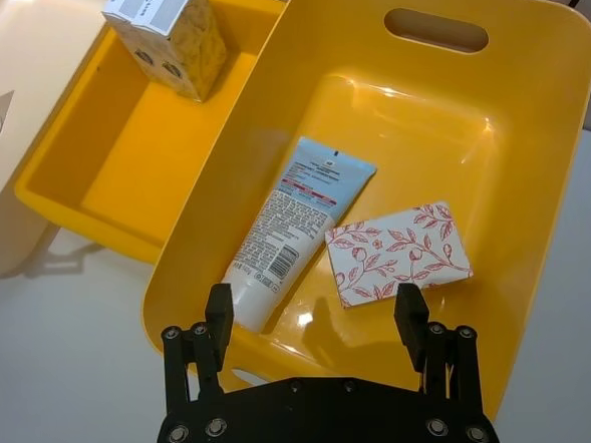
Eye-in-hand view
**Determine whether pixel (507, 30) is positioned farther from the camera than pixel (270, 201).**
no

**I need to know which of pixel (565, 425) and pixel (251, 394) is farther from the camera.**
pixel (565, 425)

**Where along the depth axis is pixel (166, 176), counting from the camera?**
15.2 in

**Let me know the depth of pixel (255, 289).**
12.2 in

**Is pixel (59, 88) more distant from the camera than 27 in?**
no

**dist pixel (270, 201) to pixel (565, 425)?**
11.2 in

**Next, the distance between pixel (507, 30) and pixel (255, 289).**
10.4 in

